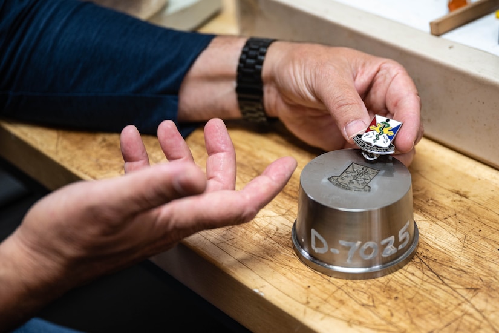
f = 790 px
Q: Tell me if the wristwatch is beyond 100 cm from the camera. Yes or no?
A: No.
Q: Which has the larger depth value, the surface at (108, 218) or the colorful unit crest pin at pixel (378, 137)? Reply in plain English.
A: Of the two, the surface at (108, 218) and the colorful unit crest pin at pixel (378, 137), the farther is the colorful unit crest pin at pixel (378, 137).
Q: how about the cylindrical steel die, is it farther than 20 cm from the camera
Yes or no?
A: Yes.
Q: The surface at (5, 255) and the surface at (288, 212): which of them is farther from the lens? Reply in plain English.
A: For the surface at (5, 255) versus the surface at (288, 212), the deeper object is the surface at (288, 212).
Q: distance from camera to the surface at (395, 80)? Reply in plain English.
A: Measured from the camera, the surface at (395, 80) is 53.9 cm away.
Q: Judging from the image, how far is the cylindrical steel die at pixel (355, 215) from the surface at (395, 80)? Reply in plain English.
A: distance from the cylindrical steel die at pixel (355, 215) to the surface at (395, 80) is roughly 12.9 cm
